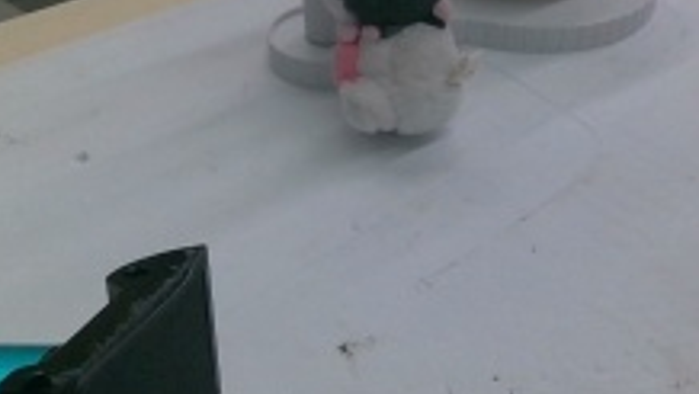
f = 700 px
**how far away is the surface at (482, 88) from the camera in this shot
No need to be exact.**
0.35 m.

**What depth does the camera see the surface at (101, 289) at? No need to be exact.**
0.26 m.

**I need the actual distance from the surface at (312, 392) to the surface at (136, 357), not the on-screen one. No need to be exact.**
0.15 m.

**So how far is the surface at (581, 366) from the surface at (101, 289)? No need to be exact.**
0.17 m.

